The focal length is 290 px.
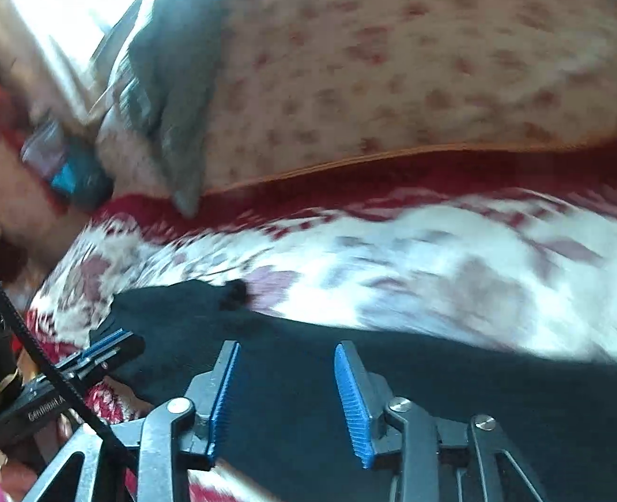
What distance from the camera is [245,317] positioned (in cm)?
25.3

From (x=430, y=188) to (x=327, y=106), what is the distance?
199mm

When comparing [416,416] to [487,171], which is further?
[487,171]

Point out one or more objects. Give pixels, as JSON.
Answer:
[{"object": "pants", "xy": [494, 390]}]

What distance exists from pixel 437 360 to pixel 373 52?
0.375 meters

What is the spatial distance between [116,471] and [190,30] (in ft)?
2.001

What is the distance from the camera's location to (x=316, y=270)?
0.277 m

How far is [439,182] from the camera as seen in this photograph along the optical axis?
0.980ft

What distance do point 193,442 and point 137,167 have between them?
0.816 m

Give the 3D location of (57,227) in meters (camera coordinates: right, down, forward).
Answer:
(-1.185, -0.143, 1.003)

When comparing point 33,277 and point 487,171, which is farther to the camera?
point 33,277

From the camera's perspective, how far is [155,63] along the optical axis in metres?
0.415

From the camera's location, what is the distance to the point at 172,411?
6.6 centimetres

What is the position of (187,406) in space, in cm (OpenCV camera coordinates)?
(-3.4, 4.4, 6.9)

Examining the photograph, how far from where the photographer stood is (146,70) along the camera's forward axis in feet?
1.345

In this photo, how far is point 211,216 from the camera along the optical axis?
1.776 ft

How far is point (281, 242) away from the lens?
34.7 centimetres

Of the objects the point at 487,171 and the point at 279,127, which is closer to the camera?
the point at 487,171
